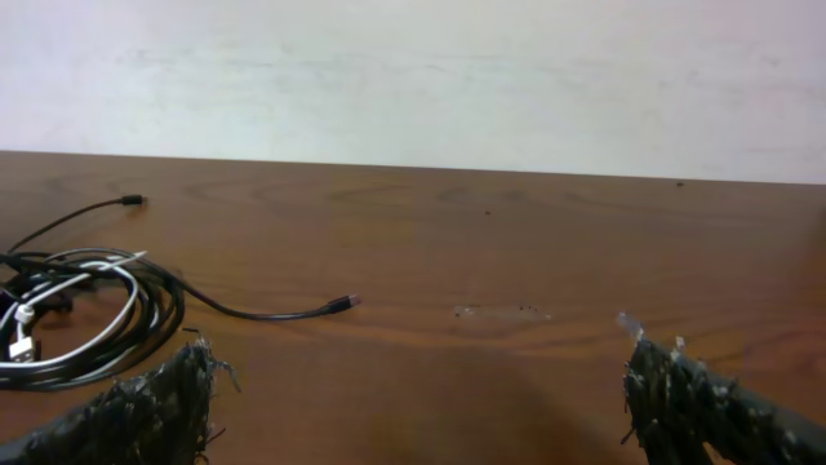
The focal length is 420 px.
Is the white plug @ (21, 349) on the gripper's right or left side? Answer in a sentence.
Aligning the TCP with the white plug @ (21, 349) requires a shift to the left.

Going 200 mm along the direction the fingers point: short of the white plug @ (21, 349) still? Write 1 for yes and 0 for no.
0

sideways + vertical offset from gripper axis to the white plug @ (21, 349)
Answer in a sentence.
The sideways and vertical offset from the gripper's axis to the white plug @ (21, 349) is 278 mm to the left and 129 mm down.

